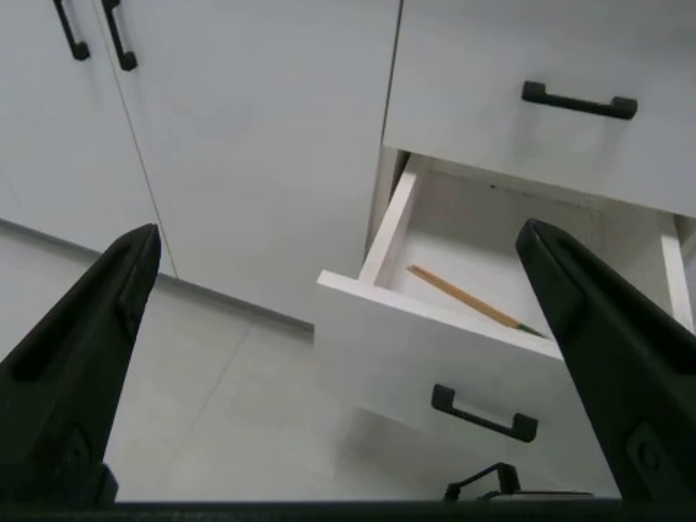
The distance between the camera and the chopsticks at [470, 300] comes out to 652 millimetres.
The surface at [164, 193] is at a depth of 768 millimetres.
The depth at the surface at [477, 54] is 484 millimetres.
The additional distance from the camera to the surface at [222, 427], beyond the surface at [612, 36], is 403 millimetres.
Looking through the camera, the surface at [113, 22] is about 554 millimetres away.
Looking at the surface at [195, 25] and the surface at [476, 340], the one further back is the surface at [195, 25].
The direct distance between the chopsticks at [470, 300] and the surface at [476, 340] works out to 237 millimetres.
